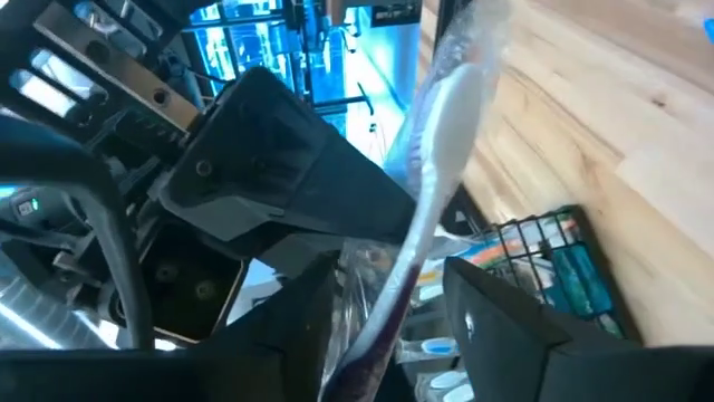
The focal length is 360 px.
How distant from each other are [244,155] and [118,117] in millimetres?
43

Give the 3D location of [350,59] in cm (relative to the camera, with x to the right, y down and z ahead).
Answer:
(-10.9, -187.6, 467.7)

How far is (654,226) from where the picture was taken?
310 millimetres

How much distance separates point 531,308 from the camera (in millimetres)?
72

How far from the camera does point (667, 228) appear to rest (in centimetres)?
29.9

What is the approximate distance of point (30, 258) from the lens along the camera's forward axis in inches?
6.46

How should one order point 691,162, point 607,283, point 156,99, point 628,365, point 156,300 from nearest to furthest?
point 628,365 → point 156,99 → point 156,300 → point 691,162 → point 607,283

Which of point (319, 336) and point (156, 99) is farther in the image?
point (156, 99)

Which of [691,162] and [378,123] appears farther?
[378,123]

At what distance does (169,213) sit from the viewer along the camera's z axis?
149 mm

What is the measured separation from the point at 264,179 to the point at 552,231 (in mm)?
350

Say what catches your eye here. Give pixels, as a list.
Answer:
- wrapped white-and-purple toothbrush (441, 156)

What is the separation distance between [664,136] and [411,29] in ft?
9.772

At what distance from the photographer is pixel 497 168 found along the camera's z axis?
54.0cm

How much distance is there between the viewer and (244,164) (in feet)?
0.410

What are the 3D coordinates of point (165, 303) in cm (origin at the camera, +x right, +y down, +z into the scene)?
(-8.0, 4.1, 14.8)

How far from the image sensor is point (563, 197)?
1.354 ft

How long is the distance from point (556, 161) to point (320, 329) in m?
0.414
